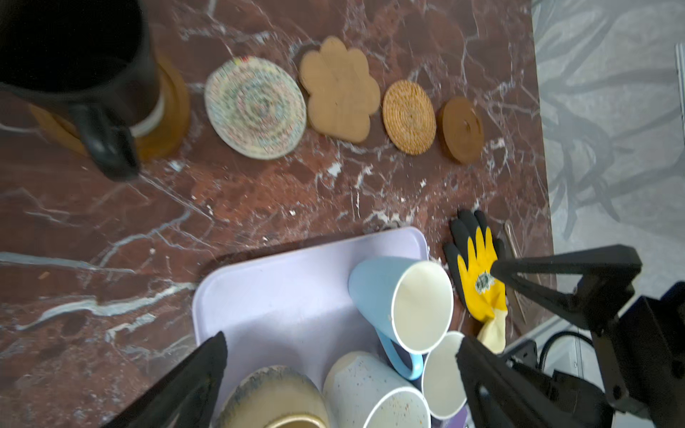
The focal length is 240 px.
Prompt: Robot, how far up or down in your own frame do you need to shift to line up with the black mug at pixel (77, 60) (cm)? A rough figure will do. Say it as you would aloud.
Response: Ten centimetres up

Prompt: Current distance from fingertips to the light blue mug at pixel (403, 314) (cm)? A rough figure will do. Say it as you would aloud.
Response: Twenty-one centimetres

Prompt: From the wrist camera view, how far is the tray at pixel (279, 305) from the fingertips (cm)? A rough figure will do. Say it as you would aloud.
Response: Twenty centimetres

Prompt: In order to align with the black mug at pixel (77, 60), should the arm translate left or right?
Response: Left

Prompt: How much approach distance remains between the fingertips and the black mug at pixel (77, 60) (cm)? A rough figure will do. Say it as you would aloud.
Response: Seventeen centimetres

